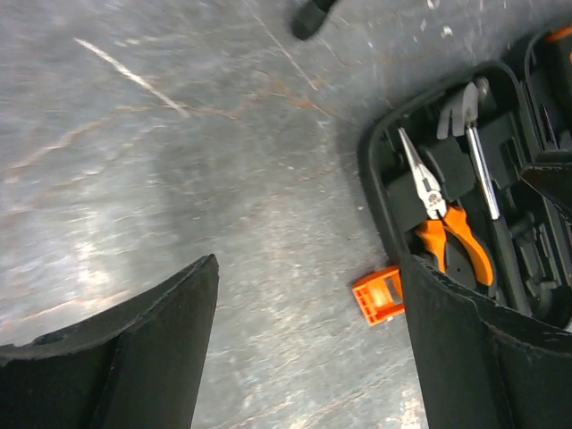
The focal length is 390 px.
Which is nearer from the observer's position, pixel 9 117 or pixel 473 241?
pixel 9 117

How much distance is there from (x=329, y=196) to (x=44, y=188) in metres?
0.177

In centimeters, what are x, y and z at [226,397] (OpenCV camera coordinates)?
(-4.2, 13.1, 27.9)

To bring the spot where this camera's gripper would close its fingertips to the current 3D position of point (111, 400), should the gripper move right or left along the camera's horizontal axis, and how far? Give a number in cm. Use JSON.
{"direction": "left", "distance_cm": 4.0}

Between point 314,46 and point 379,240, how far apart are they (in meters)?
0.150

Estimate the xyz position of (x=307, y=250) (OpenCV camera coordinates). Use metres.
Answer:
(0.016, 0.026, 0.282)

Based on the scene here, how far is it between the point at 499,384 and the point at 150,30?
0.248 m

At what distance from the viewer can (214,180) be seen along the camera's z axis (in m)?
0.257

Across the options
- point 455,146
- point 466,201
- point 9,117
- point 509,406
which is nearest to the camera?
point 509,406

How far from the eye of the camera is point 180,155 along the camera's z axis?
9.79 inches

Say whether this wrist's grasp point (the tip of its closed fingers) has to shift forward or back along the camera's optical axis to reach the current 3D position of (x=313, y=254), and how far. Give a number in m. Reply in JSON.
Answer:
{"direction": "forward", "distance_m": 0.135}

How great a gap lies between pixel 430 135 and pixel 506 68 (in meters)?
0.077

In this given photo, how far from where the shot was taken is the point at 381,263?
30.2cm

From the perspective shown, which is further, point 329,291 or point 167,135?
point 329,291

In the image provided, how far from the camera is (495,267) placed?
302mm

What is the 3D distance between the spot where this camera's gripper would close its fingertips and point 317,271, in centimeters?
14.1

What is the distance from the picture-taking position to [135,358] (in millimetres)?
81

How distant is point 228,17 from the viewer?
0.246 meters

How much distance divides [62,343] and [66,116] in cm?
19.4

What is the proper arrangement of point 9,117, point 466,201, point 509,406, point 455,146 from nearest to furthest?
point 509,406 < point 9,117 < point 455,146 < point 466,201

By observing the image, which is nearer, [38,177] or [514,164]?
[38,177]

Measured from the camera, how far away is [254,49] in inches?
9.96

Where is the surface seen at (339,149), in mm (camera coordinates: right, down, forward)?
(39, -47, 279)

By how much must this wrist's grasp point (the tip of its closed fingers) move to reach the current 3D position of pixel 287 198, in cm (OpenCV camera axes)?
(-0.8, -3.0, 12.4)

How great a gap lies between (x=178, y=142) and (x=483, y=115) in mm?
233

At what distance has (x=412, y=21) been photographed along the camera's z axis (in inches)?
11.14

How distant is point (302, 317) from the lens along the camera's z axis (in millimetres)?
289
